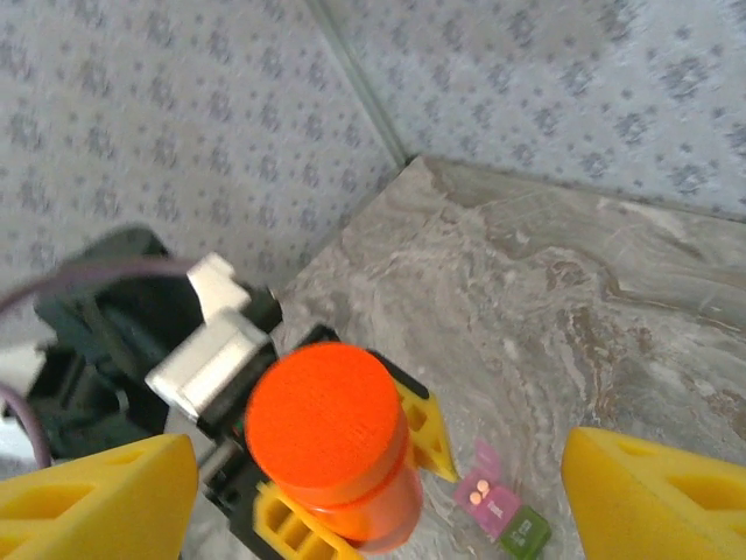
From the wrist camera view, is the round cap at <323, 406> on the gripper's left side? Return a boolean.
true
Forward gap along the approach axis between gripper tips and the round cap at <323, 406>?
0.046 m
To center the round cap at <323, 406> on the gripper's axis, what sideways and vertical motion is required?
0.017 m left, 0.027 m down
